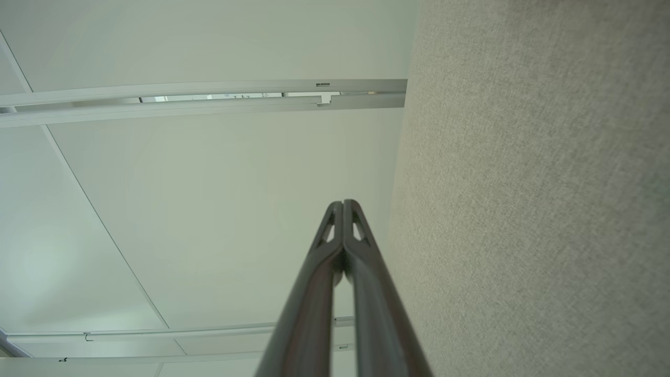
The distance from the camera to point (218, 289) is 102 centimetres.
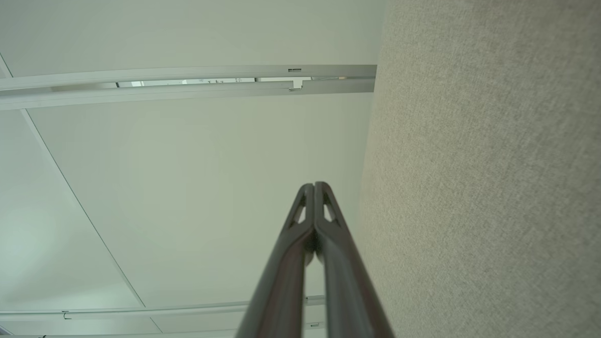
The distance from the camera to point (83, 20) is 59 centimetres.
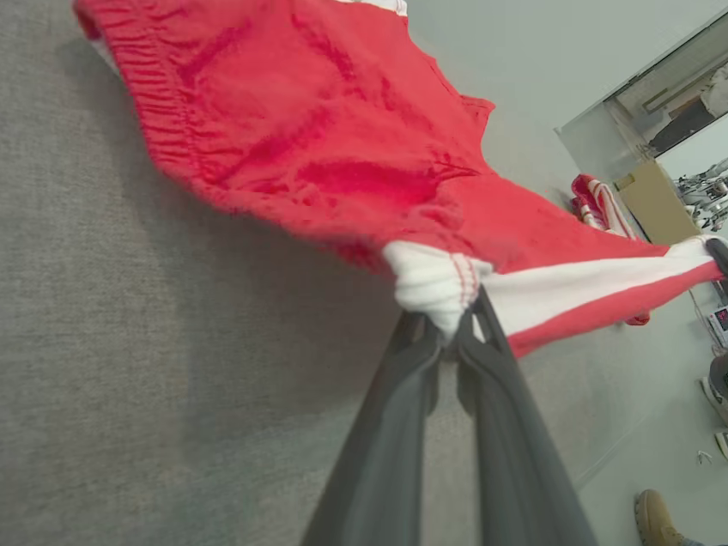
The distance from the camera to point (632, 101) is 369 centimetres.
